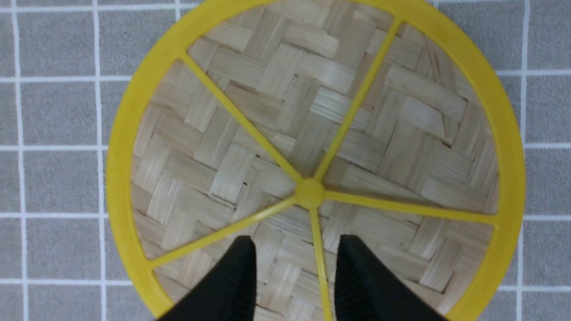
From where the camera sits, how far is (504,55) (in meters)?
0.22

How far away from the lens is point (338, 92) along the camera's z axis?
19.9 centimetres

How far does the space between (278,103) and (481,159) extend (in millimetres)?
105

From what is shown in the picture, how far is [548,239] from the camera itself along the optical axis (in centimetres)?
22.2

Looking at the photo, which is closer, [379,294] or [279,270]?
[379,294]

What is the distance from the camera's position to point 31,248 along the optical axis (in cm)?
23.9

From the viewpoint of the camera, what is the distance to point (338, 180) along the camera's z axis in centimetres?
19.4

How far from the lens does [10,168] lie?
23.8 cm

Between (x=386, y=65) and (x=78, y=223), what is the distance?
194mm

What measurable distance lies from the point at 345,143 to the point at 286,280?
74 millimetres

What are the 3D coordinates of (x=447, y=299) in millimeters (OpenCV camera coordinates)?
(81, 68, 205)

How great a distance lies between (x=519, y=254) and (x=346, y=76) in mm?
138

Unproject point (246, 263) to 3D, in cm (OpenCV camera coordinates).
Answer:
(-1.0, 2.4, 9.6)

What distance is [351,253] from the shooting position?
101 mm

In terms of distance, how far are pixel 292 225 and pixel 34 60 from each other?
17.9cm

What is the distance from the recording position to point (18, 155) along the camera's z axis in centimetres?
23.8

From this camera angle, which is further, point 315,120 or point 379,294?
point 315,120

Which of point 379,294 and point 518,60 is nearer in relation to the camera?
point 379,294

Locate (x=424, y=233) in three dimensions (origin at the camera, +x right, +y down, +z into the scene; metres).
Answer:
(0.067, 0.034, 0.198)

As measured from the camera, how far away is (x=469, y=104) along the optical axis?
0.20 meters

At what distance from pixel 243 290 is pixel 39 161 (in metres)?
0.20
